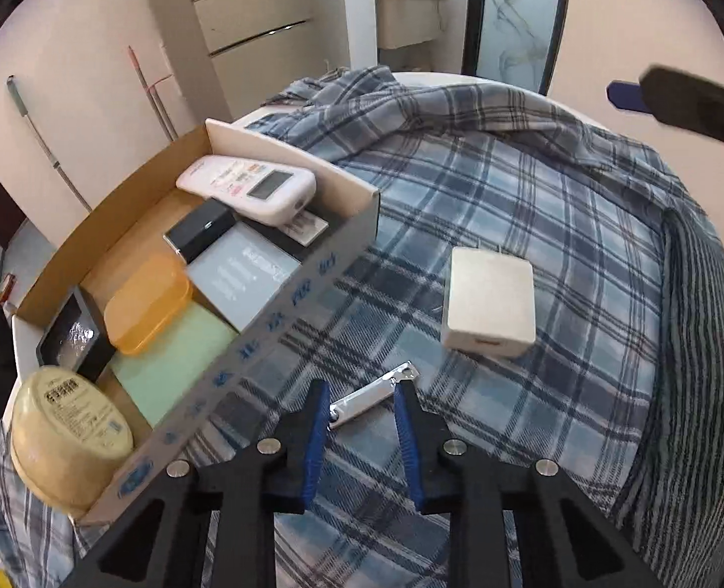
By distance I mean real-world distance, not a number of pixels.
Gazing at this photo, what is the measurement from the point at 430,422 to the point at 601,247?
0.198 meters

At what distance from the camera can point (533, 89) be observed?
5.439ft

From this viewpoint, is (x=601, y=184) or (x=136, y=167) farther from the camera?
(x=136, y=167)

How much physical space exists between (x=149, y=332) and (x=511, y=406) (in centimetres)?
19.4

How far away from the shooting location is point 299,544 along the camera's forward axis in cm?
9.7

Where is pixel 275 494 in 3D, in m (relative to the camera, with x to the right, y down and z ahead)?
(-0.021, 0.048, 0.060)

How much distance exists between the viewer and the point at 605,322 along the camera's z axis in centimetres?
14.6

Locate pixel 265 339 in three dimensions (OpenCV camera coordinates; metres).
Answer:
(-0.045, 0.021, 0.137)

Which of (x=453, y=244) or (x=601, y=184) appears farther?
(x=601, y=184)

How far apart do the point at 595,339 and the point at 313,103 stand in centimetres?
31.7

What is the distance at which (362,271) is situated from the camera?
174mm

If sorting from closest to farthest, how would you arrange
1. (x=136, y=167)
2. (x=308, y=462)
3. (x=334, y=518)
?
(x=308, y=462) < (x=334, y=518) < (x=136, y=167)

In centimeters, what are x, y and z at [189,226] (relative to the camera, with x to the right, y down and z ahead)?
(-10.2, -4.2, 15.9)

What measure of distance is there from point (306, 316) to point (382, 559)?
128 millimetres

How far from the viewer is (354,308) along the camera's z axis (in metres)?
0.163

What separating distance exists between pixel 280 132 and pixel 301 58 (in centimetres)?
116.3

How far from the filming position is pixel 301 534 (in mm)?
99

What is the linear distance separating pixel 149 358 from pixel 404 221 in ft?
0.578

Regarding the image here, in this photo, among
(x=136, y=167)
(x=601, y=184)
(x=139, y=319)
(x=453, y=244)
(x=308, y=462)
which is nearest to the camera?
(x=308, y=462)

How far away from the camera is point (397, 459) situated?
12.1cm

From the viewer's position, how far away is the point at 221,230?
16.6 cm

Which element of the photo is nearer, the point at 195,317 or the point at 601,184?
the point at 195,317

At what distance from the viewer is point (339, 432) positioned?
12.9cm
